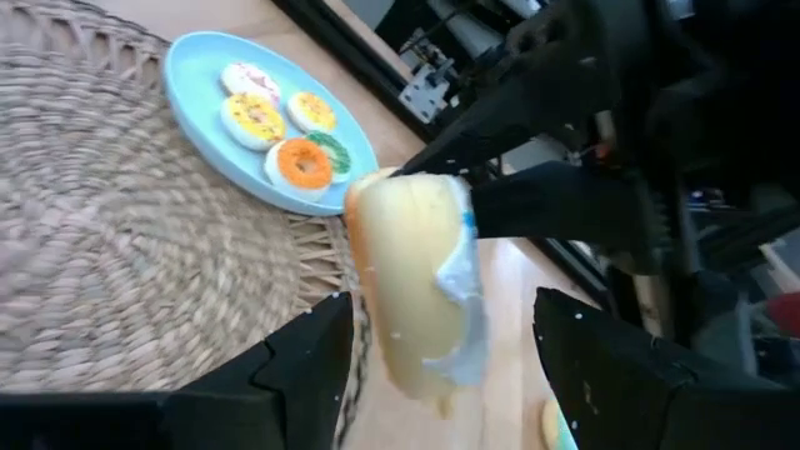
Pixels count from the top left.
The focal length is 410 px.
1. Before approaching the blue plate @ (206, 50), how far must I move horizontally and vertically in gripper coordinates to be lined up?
Left 0.163 m; up 0.079 m
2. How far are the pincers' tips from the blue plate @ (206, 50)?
0.303 m
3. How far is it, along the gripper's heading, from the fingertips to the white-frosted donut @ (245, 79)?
0.243 m
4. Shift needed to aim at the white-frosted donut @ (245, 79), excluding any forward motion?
Left 0.136 m; up 0.058 m
